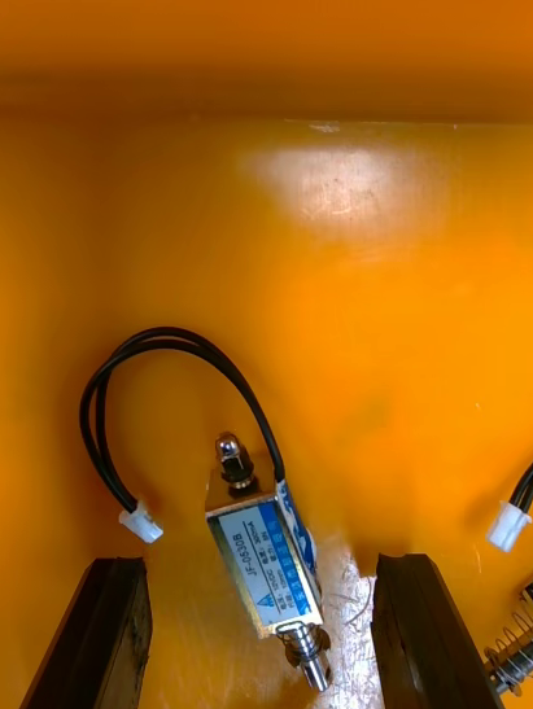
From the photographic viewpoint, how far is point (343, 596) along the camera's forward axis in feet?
0.371

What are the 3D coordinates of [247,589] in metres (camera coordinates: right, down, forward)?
(-0.003, 0.041, 0.092)

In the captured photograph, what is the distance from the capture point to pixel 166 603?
0.113m

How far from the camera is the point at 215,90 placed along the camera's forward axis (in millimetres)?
77

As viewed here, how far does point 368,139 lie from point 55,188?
0.183ft

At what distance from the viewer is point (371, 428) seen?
10.3 cm

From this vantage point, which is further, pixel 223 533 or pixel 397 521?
pixel 397 521

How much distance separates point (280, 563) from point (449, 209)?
69 millimetres

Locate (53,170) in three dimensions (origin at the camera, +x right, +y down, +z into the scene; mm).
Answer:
(-37, -32, 87)

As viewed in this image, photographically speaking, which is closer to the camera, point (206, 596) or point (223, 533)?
point (223, 533)

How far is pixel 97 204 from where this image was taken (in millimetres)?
89

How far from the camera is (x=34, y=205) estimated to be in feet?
0.292

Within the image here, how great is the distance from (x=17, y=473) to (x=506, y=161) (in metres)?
0.112

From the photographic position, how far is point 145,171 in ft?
0.287

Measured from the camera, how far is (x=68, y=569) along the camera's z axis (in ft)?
0.364

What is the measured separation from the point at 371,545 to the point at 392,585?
17 mm

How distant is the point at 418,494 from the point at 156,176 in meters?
0.081

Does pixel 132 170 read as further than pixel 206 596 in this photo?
No

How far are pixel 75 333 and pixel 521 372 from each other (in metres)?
0.087

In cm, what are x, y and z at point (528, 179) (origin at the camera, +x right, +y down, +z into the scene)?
(4.7, -3.2, 9.0)

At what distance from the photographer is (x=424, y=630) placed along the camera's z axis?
0.273ft
